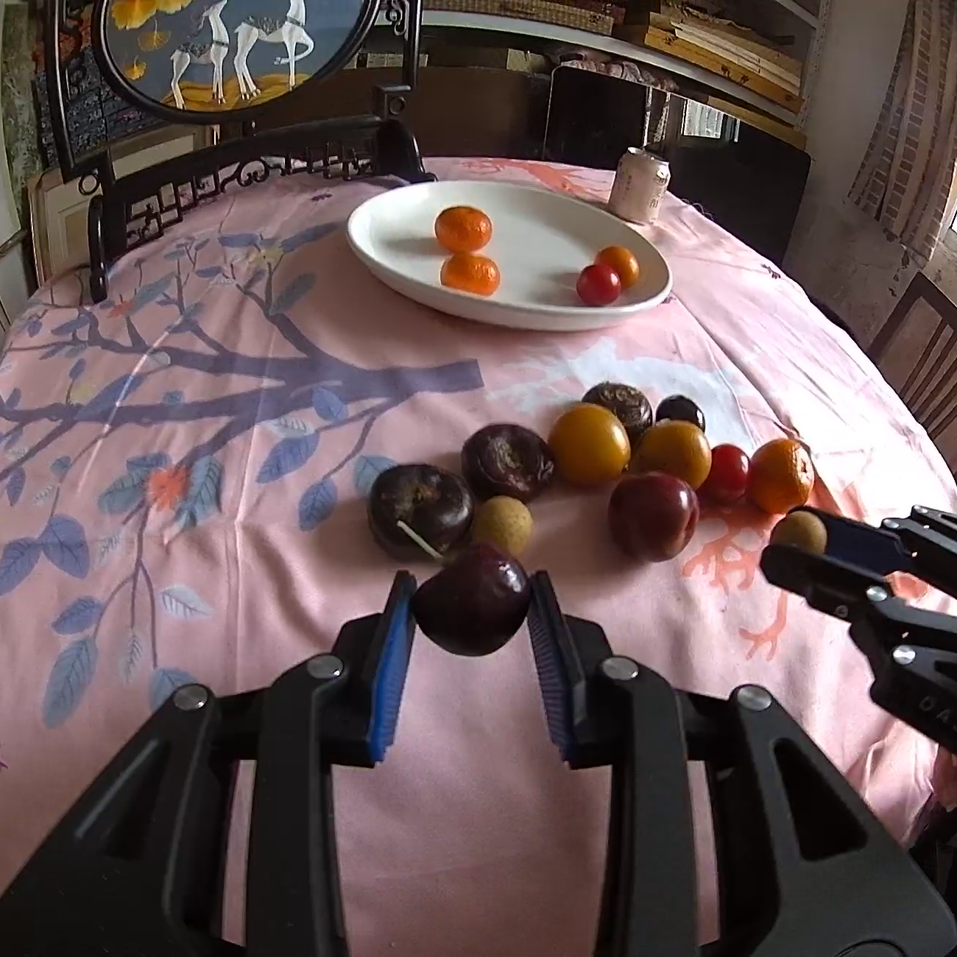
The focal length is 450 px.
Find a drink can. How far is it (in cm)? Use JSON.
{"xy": [641, 185], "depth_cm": 43.1}
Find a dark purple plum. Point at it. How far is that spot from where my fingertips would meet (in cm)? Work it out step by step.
Where the fingertips would meet: pixel (468, 585), depth: about 13.1 cm
Dark purple plum: pixel (472, 608), depth: about 10.7 cm
Ahead = object depth - fingertip depth = 10.7 - 13.1 = -2.4 cm
Right of the fingertips: about 0.1 cm
Down from the fingertips: about 0.0 cm
Distance = sqrt(ahead^2 + right^2 + down^2) = sqrt((-2.4)^2 + 0.1^2 + 0.0^2) = 2.4 cm
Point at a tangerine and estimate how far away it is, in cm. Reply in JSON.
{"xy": [781, 475], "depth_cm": 19.1}
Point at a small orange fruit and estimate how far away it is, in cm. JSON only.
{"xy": [619, 264], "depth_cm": 30.3}
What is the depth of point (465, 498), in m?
0.180
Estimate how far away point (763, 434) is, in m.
0.251
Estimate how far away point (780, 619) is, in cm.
17.2
